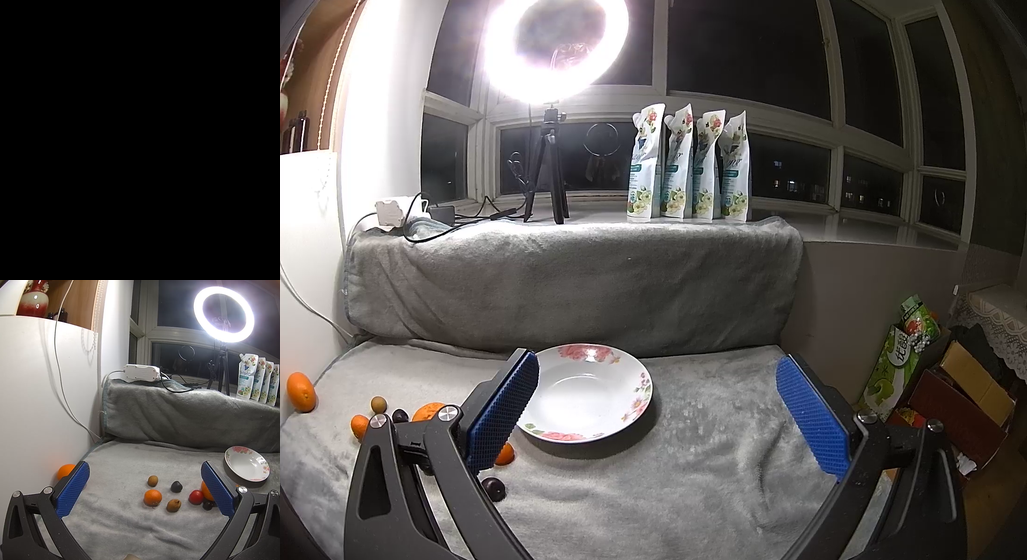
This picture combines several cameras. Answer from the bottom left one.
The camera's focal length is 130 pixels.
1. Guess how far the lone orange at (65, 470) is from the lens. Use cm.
25.1
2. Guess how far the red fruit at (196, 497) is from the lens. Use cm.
23.0
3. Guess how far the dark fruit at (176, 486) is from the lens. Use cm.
26.9
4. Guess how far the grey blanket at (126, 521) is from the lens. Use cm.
19.8
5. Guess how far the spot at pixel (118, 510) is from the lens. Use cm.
22.1
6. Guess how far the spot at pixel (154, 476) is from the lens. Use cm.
29.7
